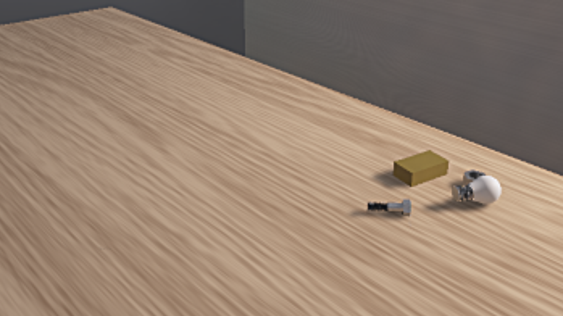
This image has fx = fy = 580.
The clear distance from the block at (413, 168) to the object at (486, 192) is 0.037 metres.
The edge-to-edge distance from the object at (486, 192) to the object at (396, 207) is 0.040 metres.
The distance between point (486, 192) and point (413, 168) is 0.070 metres.
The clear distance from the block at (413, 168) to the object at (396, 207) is 0.037 metres.
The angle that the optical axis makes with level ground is 28°.
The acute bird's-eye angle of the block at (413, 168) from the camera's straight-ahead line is 59°.
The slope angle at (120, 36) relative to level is 0°.
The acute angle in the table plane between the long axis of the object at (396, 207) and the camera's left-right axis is 5°.
